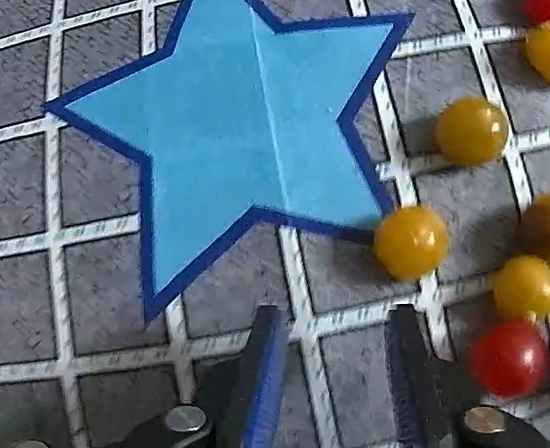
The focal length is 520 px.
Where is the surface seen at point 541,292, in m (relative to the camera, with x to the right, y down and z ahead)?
(0.076, 0.021, 0.134)

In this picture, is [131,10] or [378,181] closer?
[378,181]

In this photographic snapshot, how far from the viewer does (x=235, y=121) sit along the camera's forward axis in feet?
0.555

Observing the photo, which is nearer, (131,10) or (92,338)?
(92,338)

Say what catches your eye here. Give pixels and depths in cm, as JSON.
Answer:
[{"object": "yellow tomato", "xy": [411, 242], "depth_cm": 14.2}]

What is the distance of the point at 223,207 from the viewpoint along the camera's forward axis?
16.3 centimetres

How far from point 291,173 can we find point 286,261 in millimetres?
28

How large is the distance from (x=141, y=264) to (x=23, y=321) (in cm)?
4.8

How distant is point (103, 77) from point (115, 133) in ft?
0.078

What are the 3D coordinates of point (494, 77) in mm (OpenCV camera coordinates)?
(77, -51, 165)

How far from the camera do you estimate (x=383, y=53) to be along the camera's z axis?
0.171 metres

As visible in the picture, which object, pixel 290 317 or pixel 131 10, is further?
pixel 131 10

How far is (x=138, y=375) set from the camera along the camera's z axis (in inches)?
6.03

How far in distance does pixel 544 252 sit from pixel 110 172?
141 mm

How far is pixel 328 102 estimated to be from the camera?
168mm

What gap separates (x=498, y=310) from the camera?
141 mm

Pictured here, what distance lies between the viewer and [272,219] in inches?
6.33

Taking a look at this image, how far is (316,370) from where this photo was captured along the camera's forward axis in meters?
0.150
